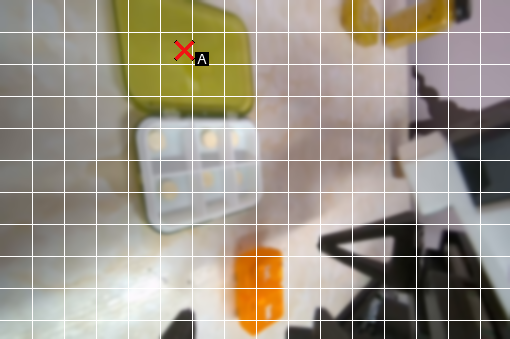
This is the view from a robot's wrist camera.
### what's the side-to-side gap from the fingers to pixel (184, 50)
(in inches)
left by 1.8

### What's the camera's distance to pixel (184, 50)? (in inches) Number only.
6.5

